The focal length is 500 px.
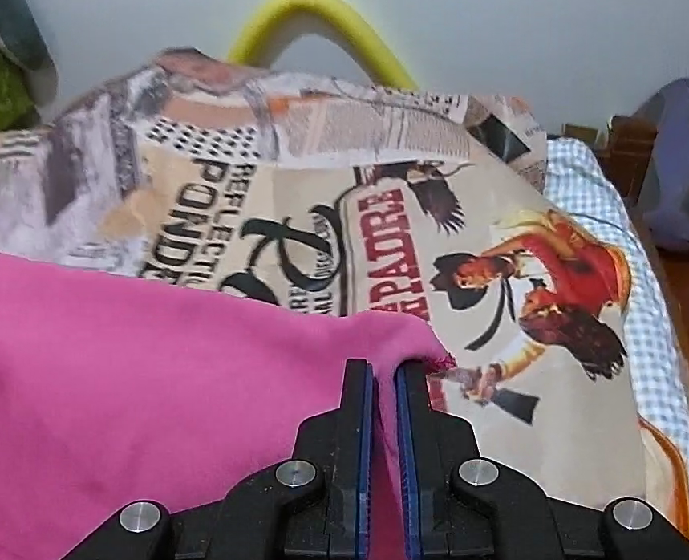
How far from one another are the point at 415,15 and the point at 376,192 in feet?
3.02

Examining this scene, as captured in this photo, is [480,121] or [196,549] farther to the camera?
[480,121]

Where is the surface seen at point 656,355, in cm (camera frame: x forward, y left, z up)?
(37.6, -27.7, -7.1)

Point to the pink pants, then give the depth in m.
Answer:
(70, 383), 0.140 m

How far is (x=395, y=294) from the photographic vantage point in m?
0.34

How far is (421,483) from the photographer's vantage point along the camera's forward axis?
3.13 inches

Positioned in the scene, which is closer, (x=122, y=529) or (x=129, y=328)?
(x=122, y=529)

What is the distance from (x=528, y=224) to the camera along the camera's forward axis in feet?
1.17

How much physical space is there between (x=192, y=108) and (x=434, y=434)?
20.31 inches

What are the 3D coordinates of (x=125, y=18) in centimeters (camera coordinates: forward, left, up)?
(120.6, 65.7, 75.4)

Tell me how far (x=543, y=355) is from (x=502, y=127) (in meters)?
0.42

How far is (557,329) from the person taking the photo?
0.946ft

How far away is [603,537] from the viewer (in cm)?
6.2

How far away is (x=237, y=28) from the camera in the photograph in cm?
120.2

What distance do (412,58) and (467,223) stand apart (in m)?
0.99

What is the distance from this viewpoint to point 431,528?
70 millimetres

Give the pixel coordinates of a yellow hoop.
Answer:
(334, 15)

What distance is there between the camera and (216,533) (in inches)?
2.59

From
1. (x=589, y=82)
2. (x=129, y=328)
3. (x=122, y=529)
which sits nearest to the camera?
(x=122, y=529)
